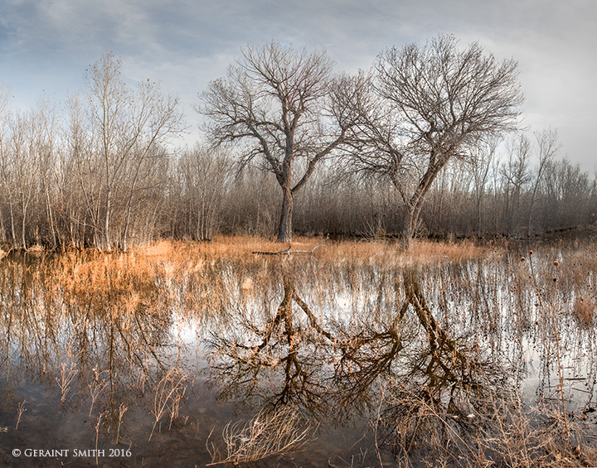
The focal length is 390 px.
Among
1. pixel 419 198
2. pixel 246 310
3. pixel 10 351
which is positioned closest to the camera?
pixel 10 351

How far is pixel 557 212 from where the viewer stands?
46.8 meters

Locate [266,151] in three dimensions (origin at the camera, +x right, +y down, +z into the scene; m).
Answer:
(-1.73, -4.50, 20.92)

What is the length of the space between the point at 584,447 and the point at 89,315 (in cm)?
770

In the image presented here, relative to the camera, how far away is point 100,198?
17469 mm

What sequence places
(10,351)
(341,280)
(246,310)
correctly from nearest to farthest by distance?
(10,351) → (246,310) → (341,280)

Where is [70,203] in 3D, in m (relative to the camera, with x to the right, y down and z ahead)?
(-10.19, -1.37, 17.19)

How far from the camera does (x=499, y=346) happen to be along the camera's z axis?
6008mm

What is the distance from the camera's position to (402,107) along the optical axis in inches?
702

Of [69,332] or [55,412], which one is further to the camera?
[69,332]

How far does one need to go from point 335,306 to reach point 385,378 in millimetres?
3428

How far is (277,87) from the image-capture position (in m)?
20.5

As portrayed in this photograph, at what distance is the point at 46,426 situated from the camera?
3873 mm

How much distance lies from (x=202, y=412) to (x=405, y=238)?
621 inches

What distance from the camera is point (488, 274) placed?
10672mm

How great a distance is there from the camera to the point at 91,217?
55.3 feet

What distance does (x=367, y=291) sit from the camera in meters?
9.53

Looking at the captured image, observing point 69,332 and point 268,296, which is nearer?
point 69,332

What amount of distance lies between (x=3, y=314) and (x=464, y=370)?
8359mm

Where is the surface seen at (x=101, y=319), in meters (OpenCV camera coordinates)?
(-3.68, 1.60, 7.21)

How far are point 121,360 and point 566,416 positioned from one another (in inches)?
214

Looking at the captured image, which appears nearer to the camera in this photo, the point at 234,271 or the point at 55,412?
the point at 55,412

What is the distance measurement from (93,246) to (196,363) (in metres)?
14.8
